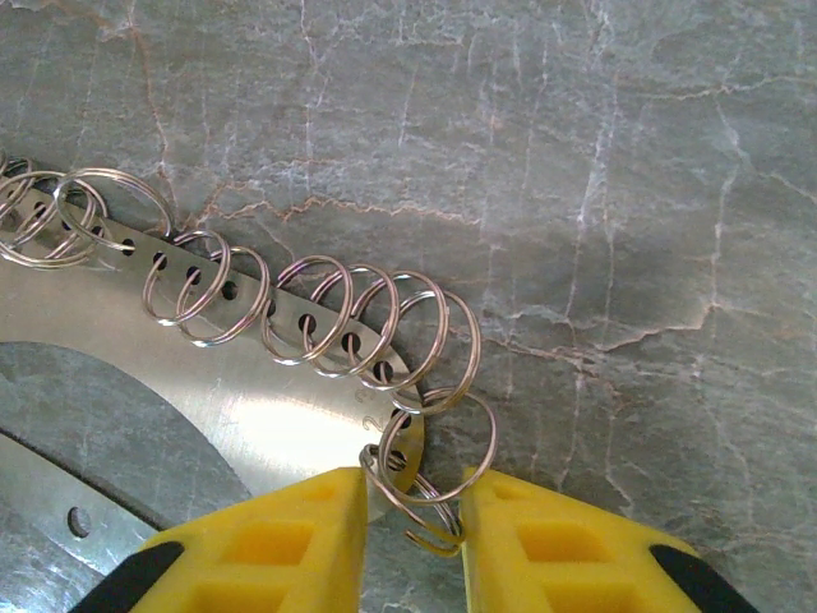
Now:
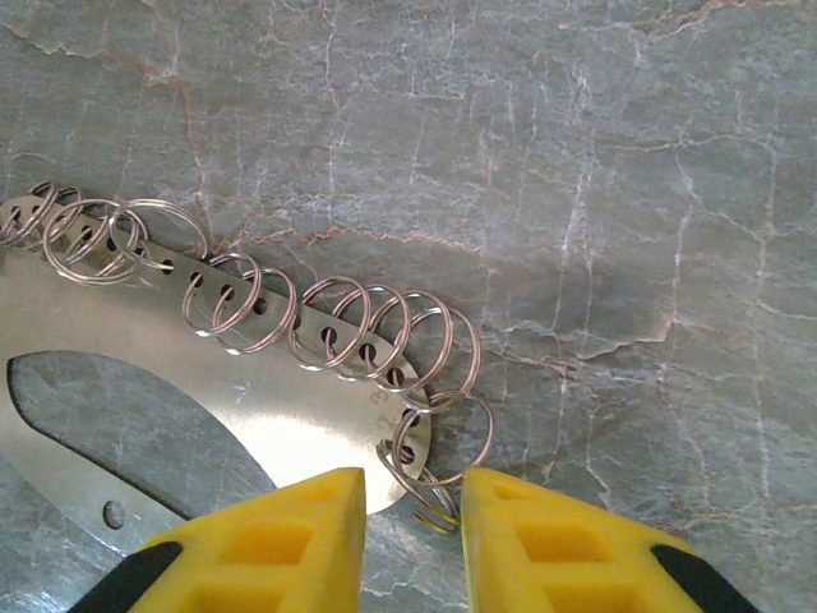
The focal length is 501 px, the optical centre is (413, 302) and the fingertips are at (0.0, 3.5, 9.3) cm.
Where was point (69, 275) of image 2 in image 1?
[15, 257]
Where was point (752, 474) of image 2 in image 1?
[807, 488]
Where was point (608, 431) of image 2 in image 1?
[632, 434]
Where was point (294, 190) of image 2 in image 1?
[267, 157]
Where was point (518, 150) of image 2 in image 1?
[526, 102]
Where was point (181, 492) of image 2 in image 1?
[151, 498]
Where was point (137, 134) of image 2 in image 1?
[92, 97]
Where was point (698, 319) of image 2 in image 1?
[743, 303]
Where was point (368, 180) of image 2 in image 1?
[350, 143]
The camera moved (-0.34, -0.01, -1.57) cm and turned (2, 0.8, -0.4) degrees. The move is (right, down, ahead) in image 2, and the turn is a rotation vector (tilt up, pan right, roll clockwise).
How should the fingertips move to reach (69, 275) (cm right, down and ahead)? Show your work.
Match in image 1: (15, 257)
Lens distortion: small
Corrected for the turn = (15, 257) rotated by (-2, -0.8, 0.4) degrees = (5, 271)
Parallax in x = 5 - 69 = -64 px
Pixels from centre = 5 - 413 = -408 px
Depth = (focal length · move right - pixels from centre · move ahead) / parallax = (501 · (-0.34) - (-408) · (-1.57)) / (-64) = (-170.34 - 640.56) / (-64) = -810.9 / (-64) = 12.7 cm
Right of the camera = (x - centre x) · depth / focal length = (69 - 413) · 12.7 / 501 = -8.7 cm
Down from the camera = (y - centre y) · depth / focal length = (275 - 302) · 12.7 / 501 = -0.7 cm
From the fingertips = (right, down, depth) - fingertips = (-8.7, -0.7, 12.7) - (0.0, 3.5, 9.3) = (-8.7, -4.2, 3.4) cm
Would the fingertips close on that exact spot? no
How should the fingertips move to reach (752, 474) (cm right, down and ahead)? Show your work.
Match in image 1: (807, 488)
Lens distortion: small
Corrected for the turn = (807, 488) rotated by (-2, -0.8, 0.4) degrees = (800, 509)
Parallax in x = 800 - 752 = 48 px
Pixels from centre = 800 - 413 = 387 px
Depth = (focal length · move right - pixels from centre · move ahead) / parallax = (501 · (-0.34) - 387 · (-1.57)) / 48 = (-170.34 - (-607.59)) / 48 = 437.25 / 48 = 9.1 cm
Right of the camera = (x - centre x) · depth / focal length = (752 - 413) · 9.1 / 501 = 6.2 cm
Down from the camera = (y - centre y) · depth / focal length = (474 - 302) · 9.1 / 501 = 3.1 cm
From the fingertips = (right, down, depth) - fingertips = (6.2, 3.1, 9.1) - (0.0, 3.5, 9.3) = (6.2, -0.4, -0.2) cm
Would the fingertips close on that exact spot? no
